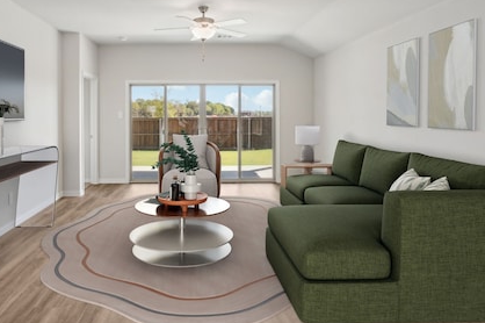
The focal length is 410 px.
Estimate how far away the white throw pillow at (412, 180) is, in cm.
333.0
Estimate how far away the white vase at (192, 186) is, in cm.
376.9
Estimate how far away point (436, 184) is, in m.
2.961
